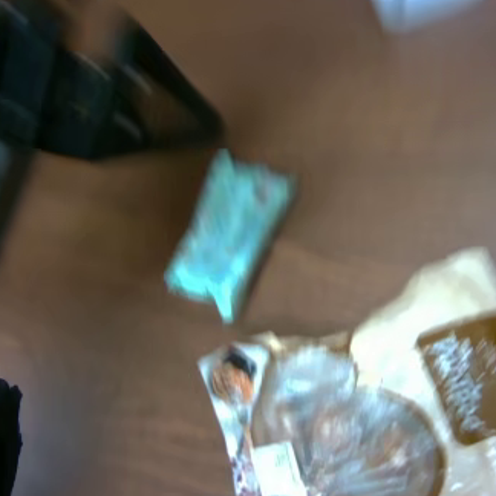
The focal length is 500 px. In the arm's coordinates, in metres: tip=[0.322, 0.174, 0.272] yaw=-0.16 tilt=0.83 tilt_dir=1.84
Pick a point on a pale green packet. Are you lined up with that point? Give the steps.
Pale green packet: pixel (247, 195)
Where the gripper would land if it went straight down: (445, 392)
Error right in the picture ≈ -0.151 m
Error up in the picture ≈ 0.157 m
Picture right, in the arm's axes = (cos(yaw), sin(yaw)) = (cos(-0.16), sin(-0.16)) = (0.987, -0.159)
Picture up, in the arm's axes = (-sin(yaw), cos(yaw)) = (0.159, 0.987)
Move = error right · picture right + error up · picture up = -0.151 · (0.987, -0.159) + 0.157 · (0.159, 0.987) = (-0.124, 0.179) m
Goal = tip + move = (0.322, 0.174) + (-0.124, 0.179) = (0.198, 0.353) m
Length of the move = √((-0.124)² + 0.179²) = 0.218 m
Lined up (within 0.02 m)? 0.218 ≥ 0.02, so no
